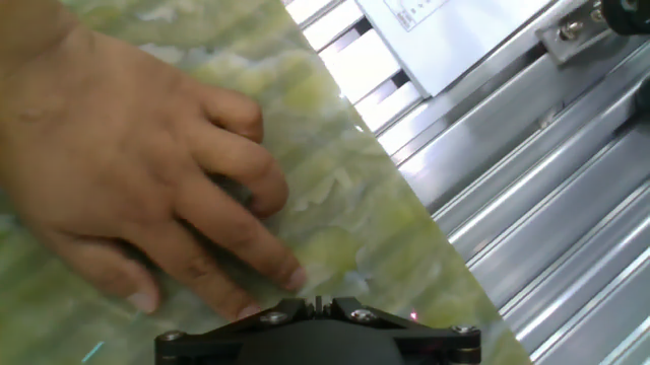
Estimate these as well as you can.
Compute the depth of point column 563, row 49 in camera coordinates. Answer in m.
0.30 meters
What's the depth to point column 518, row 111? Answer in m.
0.30 meters
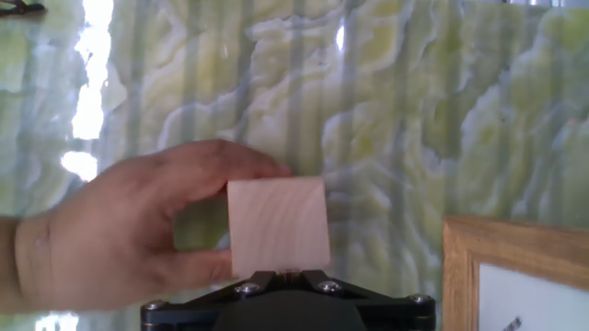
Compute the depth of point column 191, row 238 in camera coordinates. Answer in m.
0.31 meters
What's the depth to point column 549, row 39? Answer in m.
0.32 meters
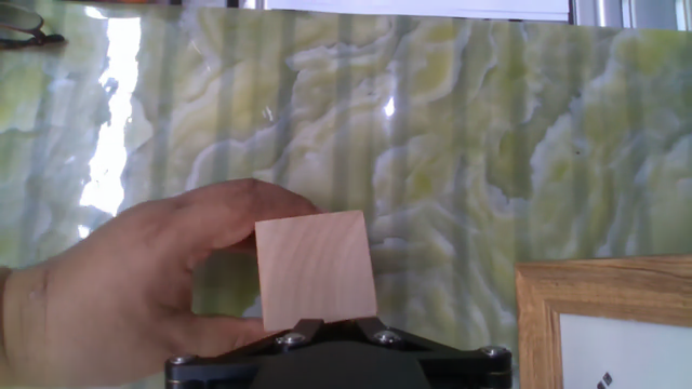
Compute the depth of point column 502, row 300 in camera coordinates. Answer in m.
0.31 meters
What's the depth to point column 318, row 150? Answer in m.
0.33 meters
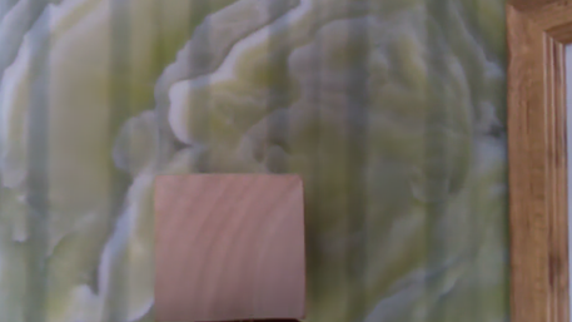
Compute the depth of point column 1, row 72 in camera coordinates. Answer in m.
0.28 meters
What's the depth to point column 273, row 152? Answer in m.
0.29 meters
